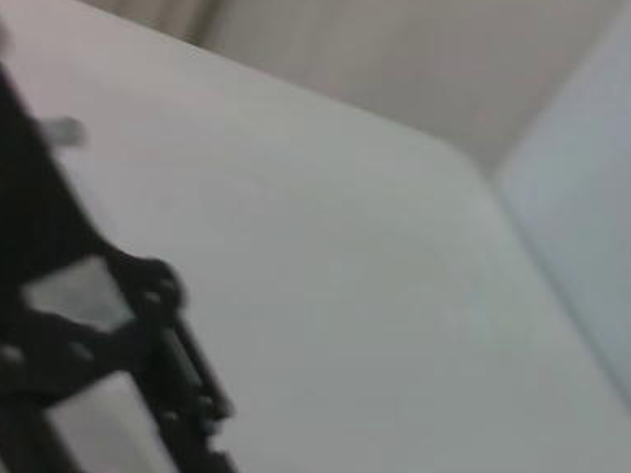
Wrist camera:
* **depth at the spot at x=260, y=278 (cm):** 45.9
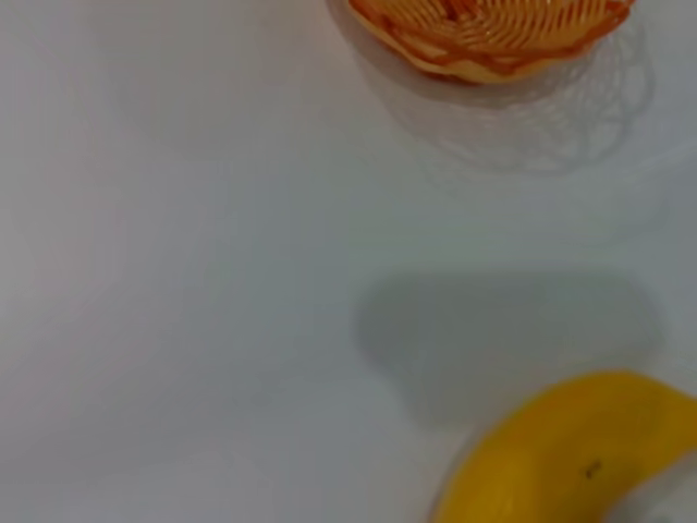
* **depth at the spot at x=524, y=138 (cm):** 24.8
